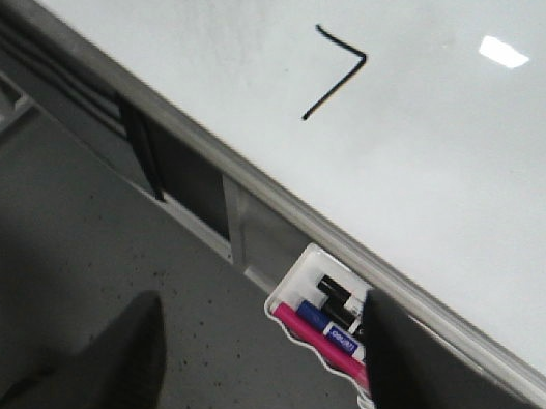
Query: Quick one: depth of pixel (x=18, y=360)? No need to be exact. Use a full sentence.
Result: The depth of pixel (x=18, y=360) is 110 centimeters.
Query: Quick one: depth of pixel (x=465, y=226)? No need to be exact. Use a full sentence.
Result: The depth of pixel (x=465, y=226) is 30 centimeters.
Query: Quick one: depth of pixel (x=232, y=11)? No need to be exact. Use a full sentence.
Result: The depth of pixel (x=232, y=11) is 33 centimeters.
Query: Quick one: depth of pixel (x=92, y=326)? No need to be exact. Use a full sentence.
Result: The depth of pixel (x=92, y=326) is 113 centimeters.
